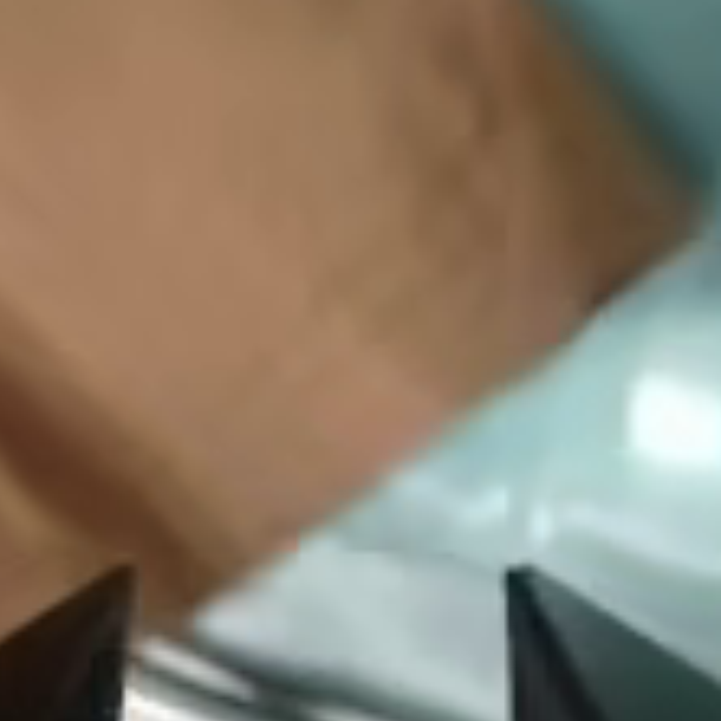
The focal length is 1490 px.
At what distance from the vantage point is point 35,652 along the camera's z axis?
162 millimetres

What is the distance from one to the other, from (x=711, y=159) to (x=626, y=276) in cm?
2.1

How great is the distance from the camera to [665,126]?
155 mm

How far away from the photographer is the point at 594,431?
0.666ft

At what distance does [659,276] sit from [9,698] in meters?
0.09

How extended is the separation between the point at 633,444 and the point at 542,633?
0.116 ft

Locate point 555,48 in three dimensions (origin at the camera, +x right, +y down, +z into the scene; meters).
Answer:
(0.020, -0.032, 0.154)

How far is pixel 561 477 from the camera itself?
0.707 ft

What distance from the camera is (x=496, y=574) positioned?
0.817 feet

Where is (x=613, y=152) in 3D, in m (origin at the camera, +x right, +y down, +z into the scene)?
(0.027, -0.022, 0.161)

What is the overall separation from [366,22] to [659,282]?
45 millimetres

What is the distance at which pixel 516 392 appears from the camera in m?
0.21

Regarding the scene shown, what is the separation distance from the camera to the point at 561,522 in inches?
8.87

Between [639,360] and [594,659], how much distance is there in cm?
4.1

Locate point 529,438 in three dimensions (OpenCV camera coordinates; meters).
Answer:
(0.024, 0.011, 0.212)

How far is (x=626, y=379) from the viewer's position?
0.626ft

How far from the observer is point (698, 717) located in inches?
5.79
